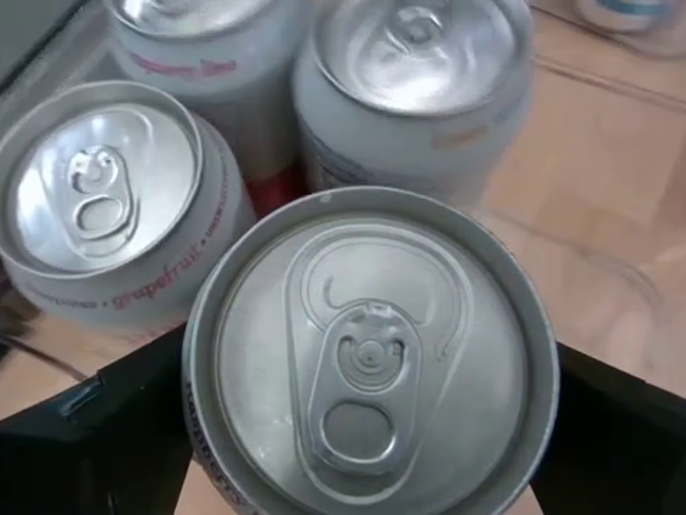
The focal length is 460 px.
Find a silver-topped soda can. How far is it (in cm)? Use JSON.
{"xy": [413, 73], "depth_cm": 11.1}
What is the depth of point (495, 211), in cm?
23.1
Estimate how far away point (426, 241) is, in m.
0.079
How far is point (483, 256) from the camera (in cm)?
7.8
